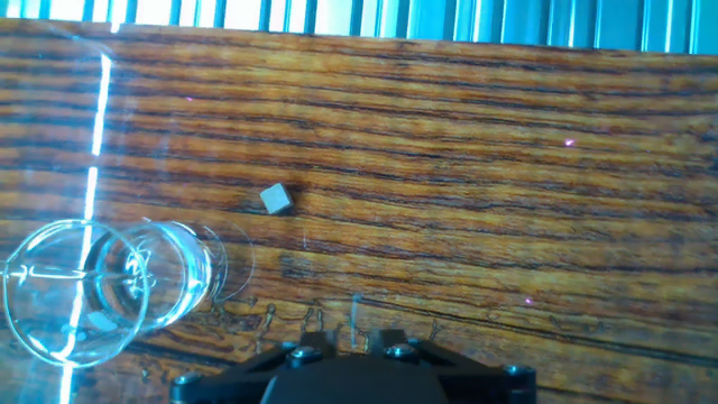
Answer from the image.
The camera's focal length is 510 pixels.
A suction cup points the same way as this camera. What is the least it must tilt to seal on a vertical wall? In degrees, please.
About 86°
